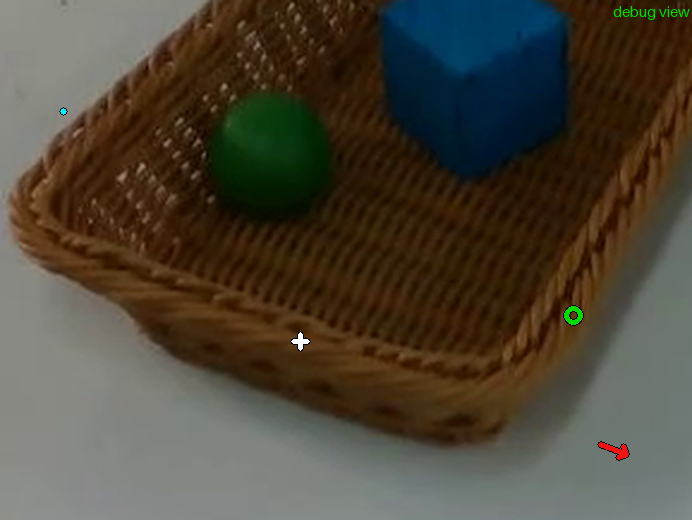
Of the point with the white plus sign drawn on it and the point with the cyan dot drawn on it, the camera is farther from the point with the cyan dot drawn on it.
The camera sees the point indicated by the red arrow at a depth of 46.9 cm.
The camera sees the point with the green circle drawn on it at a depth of 43.1 cm.
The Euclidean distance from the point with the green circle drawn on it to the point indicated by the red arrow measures 6.5 cm.
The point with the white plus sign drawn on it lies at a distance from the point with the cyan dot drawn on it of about 22.0 cm.
